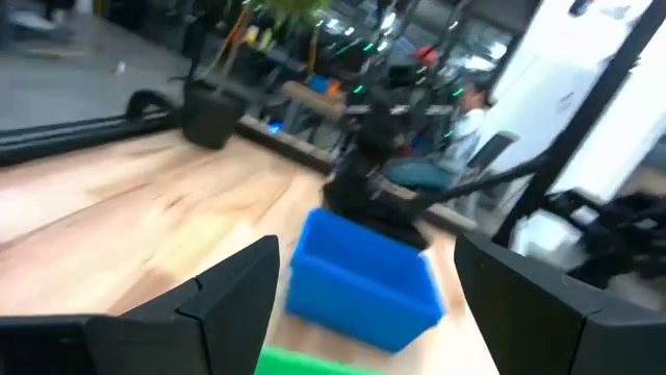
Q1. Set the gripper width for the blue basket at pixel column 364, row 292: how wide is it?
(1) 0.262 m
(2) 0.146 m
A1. 2

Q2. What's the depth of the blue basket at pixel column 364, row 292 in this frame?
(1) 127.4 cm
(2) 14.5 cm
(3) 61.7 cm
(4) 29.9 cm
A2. 4

